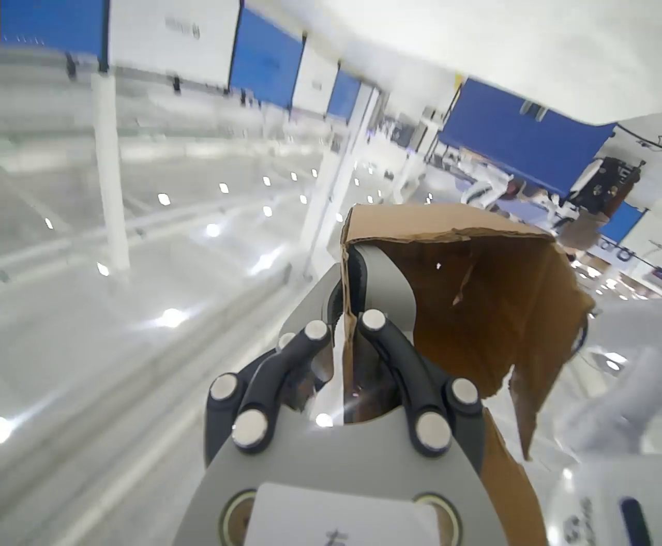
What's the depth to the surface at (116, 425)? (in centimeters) It's about 223.7 centimeters away.
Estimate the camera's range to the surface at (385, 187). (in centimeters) Roughly 739.9 centimeters.
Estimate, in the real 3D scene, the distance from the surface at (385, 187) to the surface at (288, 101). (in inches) Estimated: 156.7 inches.
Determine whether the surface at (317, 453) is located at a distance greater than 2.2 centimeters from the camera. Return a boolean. true
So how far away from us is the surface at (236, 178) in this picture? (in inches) Around 210.2 inches.
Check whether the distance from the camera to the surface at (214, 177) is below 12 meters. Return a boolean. true
